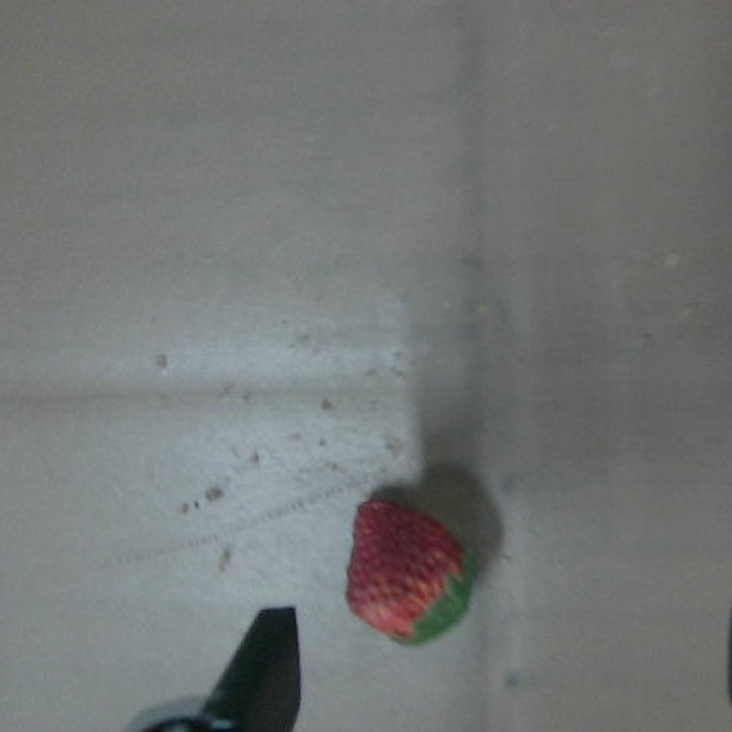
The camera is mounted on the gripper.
Report fingertip-to-strawberry range. (in meters) A rough figure will do. Answer in a sentence.
The strawberry sits 0.03 m from the gripper's fingertips.
